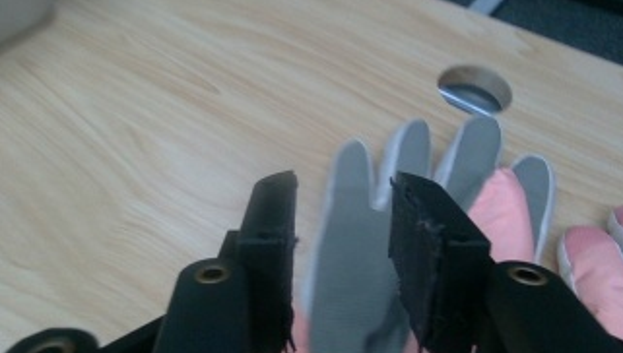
Q1. Could you estimate how far the grey palm fabric @ (356, 278) is from the camera?
A1. 17.4 cm.

Q2. What's the distance from my viewpoint to point (136, 233)?
A2. 22.1 cm.

Q3. How far does the grey palm fabric @ (356, 278) sit from point (90, 255)?
A3. 13.9 cm.

Q4. Is distance camera to point (538, 8) smaller than 300 cm? (Y/N)
A4. Y.

Q5. Say how far point (41, 103) is from point (350, 167).
A5. 21.0 cm.

Q6. Could you figure out which of point (41, 103) and point (90, 255) is farther away?
A6. Point (41, 103).

